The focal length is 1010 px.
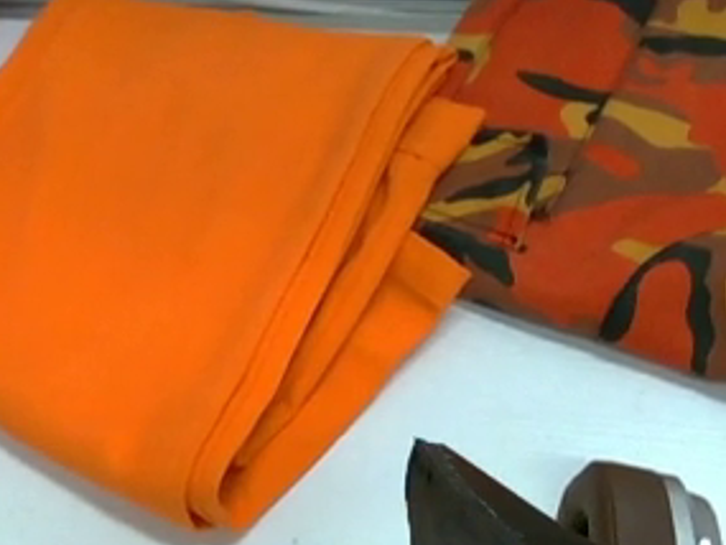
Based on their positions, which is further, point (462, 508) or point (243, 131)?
point (243, 131)

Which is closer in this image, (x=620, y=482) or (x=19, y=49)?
(x=620, y=482)

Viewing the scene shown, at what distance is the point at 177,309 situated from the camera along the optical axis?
1.613 feet

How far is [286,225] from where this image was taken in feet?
1.674

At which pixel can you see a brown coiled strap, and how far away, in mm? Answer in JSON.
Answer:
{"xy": [648, 520], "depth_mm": 379}

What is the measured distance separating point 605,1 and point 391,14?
14.3 centimetres

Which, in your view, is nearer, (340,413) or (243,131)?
(340,413)

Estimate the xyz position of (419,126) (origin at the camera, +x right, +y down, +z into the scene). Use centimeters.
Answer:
(2.8, -7.6, 54.3)

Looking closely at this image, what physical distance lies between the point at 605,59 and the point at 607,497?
274 mm

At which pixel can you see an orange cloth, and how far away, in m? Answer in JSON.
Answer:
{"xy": [159, 258], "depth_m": 0.513}

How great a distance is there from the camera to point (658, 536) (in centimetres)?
37.5

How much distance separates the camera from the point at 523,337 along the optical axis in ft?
1.684

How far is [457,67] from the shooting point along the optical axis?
22.80 inches

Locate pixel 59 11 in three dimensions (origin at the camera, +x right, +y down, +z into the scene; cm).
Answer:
(-19.3, -16.7, 63.4)

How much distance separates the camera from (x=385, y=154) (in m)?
0.524

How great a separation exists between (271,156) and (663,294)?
0.208 metres

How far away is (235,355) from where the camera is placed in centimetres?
46.6

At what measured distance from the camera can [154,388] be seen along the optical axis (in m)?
0.466
